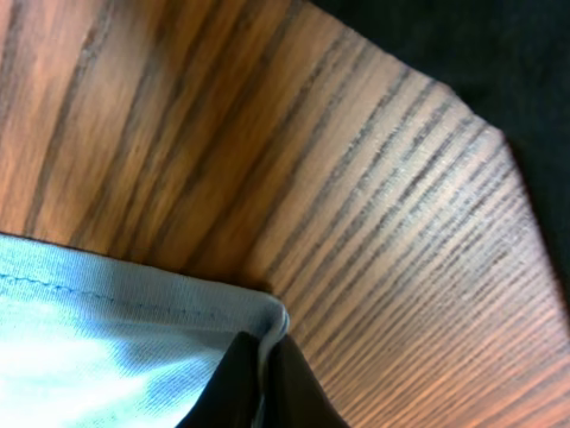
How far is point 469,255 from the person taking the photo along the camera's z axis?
86mm

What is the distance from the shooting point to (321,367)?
0.344 ft

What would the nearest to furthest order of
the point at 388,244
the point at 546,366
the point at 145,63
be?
the point at 145,63 → the point at 388,244 → the point at 546,366

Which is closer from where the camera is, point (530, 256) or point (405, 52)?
point (405, 52)

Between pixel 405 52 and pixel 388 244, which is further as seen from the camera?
pixel 388 244

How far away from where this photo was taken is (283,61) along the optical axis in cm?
6.2

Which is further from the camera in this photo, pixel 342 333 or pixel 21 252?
pixel 342 333

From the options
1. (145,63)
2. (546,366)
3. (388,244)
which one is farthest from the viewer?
(546,366)

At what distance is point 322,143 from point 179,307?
1.89 inches

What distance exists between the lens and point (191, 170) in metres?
0.071

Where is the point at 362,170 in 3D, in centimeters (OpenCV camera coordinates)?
(1.4, -0.8, 7.3)

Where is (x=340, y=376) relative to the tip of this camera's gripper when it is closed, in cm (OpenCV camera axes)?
(2.1, 1.0, 1.2)

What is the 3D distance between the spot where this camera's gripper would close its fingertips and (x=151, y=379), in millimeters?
32

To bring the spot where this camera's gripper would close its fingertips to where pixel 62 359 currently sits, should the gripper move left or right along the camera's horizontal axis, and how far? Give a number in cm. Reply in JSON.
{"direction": "left", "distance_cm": 5.0}

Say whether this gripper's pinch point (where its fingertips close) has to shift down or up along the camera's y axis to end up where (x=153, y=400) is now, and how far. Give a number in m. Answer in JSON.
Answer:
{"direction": "down", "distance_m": 0.017}

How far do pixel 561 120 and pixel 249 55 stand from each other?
54 mm

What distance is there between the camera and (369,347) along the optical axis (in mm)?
101

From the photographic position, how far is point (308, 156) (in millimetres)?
71

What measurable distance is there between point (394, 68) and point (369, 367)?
0.078 metres

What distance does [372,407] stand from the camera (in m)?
0.116

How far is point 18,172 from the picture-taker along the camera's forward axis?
68mm

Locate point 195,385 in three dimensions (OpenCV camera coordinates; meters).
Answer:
(-0.024, 0.046, 0.102)

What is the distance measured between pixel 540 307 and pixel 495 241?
0.027 m

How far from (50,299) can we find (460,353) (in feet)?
0.336

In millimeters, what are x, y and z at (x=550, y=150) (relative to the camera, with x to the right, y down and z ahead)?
(48, -11, 72)

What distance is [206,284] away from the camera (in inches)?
3.32
